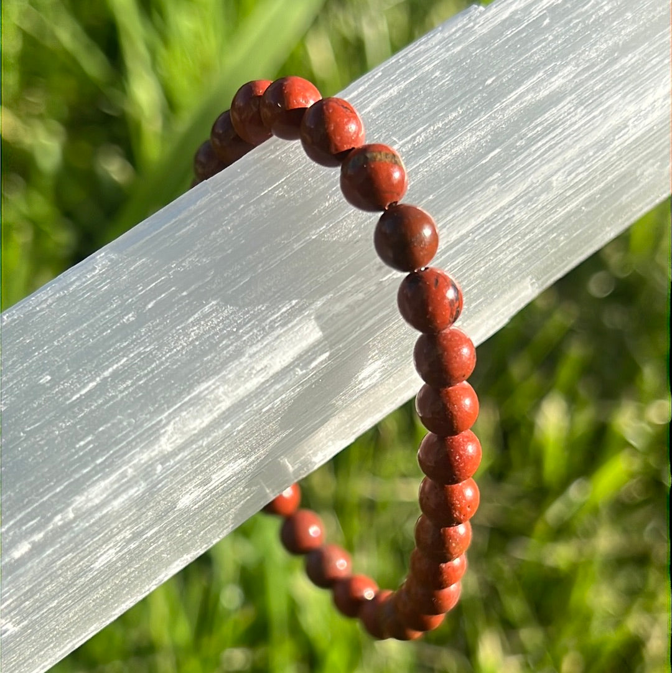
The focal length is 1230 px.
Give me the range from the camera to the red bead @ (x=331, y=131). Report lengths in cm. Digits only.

14.5

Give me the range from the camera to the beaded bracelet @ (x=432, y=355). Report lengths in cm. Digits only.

14.9

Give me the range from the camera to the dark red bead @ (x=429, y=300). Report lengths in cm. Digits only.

14.6

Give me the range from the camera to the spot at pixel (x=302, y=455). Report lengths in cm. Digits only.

16.0

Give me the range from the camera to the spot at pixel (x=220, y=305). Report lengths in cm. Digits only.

15.1

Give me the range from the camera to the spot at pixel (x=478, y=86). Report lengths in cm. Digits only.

16.0

